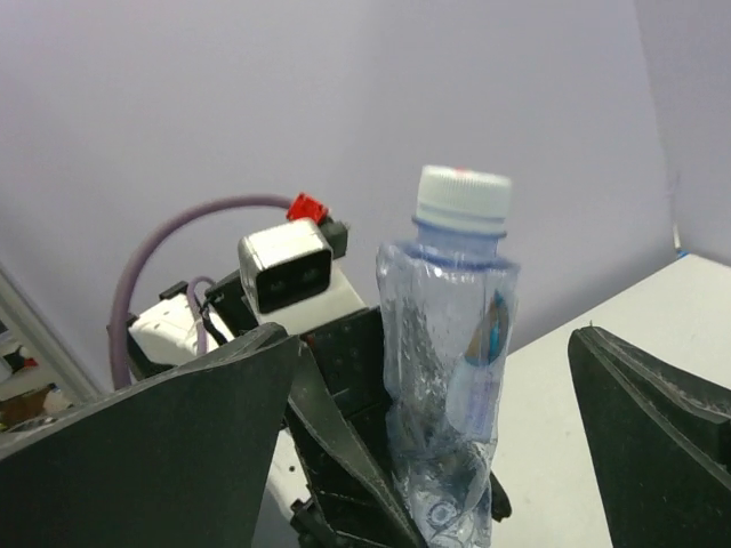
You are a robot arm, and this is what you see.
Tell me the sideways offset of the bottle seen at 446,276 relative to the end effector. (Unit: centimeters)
right: 0.5 cm
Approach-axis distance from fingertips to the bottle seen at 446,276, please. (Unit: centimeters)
3.3 cm
